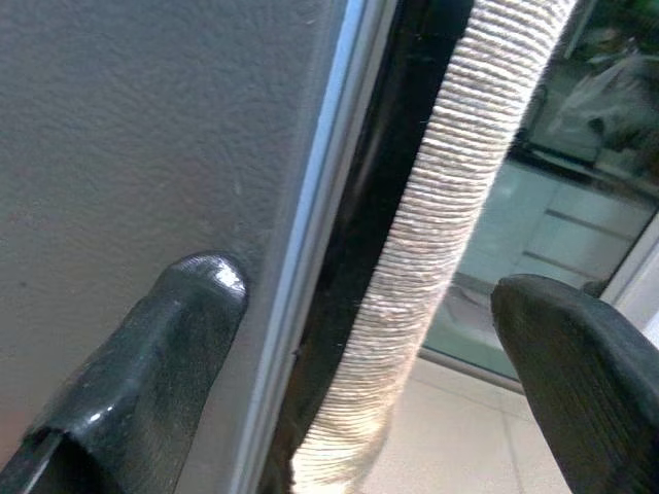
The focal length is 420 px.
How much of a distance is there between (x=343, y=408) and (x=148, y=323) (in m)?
0.072

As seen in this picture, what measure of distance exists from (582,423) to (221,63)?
9.3 centimetres

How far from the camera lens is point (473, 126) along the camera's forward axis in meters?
0.087

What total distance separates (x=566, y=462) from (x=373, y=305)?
5.1 cm

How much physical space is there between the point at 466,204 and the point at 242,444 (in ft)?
0.324

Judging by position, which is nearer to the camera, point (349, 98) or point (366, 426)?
point (349, 98)

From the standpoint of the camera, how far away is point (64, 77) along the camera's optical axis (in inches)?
3.58

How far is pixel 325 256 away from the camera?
0.325ft

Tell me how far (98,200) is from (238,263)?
0.038 meters

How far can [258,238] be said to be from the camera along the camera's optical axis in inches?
3.96

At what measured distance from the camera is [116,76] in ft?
0.293

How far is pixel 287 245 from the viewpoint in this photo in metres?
0.100

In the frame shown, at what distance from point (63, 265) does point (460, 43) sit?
0.365ft

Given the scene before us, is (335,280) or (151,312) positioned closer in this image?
(151,312)

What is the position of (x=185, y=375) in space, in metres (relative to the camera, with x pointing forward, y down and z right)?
(0.073, 0.022, -0.027)

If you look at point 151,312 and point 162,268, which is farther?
point 162,268

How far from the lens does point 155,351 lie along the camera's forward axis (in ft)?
0.208

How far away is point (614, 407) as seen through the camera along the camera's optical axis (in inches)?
2.42

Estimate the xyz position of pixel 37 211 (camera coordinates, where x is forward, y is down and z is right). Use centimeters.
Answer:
(10.6, -1.0, -7.7)

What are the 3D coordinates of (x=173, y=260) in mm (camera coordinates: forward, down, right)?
(104, 2, -41)

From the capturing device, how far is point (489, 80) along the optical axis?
0.270 feet
